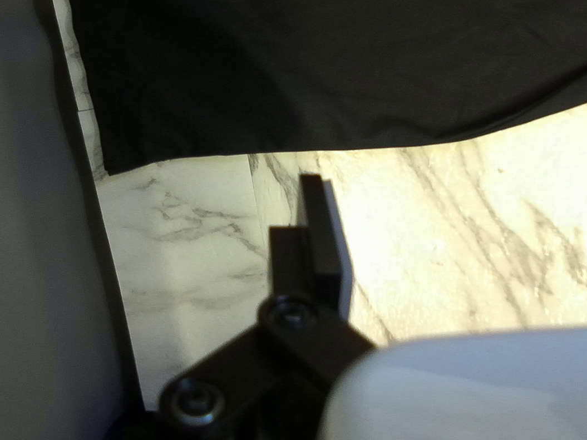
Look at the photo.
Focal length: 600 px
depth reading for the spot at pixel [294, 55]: 0.48 metres
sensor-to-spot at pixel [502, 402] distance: 0.07 metres
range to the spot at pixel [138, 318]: 0.58 metres
